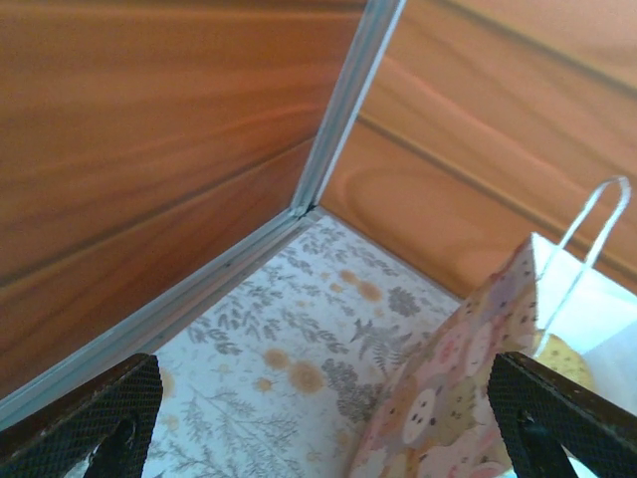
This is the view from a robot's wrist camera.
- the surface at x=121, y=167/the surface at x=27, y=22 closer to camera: The surface at x=27, y=22
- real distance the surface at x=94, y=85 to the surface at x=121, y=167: 7.9 cm
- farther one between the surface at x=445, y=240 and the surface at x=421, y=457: The surface at x=445, y=240
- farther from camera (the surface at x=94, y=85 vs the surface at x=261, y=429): The surface at x=261, y=429
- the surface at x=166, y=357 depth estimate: 42.0 cm
